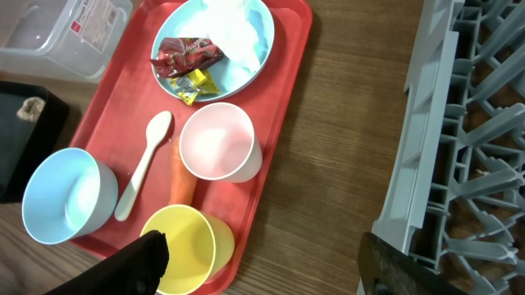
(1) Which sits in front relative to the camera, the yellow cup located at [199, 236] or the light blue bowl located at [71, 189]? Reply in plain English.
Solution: Checking the yellow cup located at [199, 236] against the light blue bowl located at [71, 189], the one with less depth is the yellow cup.
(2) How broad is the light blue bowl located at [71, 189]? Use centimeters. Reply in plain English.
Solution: Side to side, the width of the light blue bowl located at [71, 189] is about 11.8 centimeters.
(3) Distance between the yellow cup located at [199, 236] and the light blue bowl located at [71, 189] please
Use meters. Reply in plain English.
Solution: The yellow cup located at [199, 236] and the light blue bowl located at [71, 189] sit about 0.223 meters from each other.
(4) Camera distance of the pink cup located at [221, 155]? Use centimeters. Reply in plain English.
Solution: Along the camera's viewing axis, the pink cup located at [221, 155] is 32.9 centimeters out.
